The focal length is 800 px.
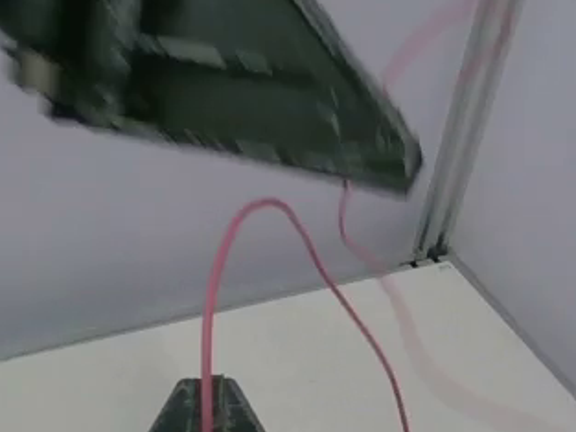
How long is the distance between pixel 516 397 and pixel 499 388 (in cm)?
1.7

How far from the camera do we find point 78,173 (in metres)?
0.717

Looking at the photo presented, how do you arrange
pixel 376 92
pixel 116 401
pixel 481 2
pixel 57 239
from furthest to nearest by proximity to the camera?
pixel 481 2 > pixel 57 239 > pixel 116 401 > pixel 376 92

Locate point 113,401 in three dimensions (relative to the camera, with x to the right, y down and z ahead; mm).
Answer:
(-156, 165, 684)

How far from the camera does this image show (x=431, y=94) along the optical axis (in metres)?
0.846

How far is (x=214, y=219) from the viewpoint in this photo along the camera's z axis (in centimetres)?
82.1

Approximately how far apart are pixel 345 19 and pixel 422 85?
13.1cm

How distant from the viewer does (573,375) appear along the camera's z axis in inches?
31.06

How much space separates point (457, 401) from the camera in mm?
730

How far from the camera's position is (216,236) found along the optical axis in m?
0.836

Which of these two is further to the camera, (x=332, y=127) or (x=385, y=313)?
(x=385, y=313)

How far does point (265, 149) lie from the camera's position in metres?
0.205

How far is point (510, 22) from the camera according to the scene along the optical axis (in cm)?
80.6

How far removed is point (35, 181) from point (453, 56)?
428mm

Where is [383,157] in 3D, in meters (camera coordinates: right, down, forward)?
(0.023, -0.014, 0.201)

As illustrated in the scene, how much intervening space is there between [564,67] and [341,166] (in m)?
0.616

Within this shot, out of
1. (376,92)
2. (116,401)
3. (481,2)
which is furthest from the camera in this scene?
(481,2)

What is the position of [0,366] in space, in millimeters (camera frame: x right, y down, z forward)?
(-265, 139, 703)

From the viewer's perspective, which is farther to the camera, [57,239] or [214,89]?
[57,239]

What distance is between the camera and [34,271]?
75.8 centimetres

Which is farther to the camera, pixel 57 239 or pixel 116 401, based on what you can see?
pixel 57 239

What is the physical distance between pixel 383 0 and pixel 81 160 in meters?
0.308

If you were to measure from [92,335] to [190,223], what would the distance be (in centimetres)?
16.0
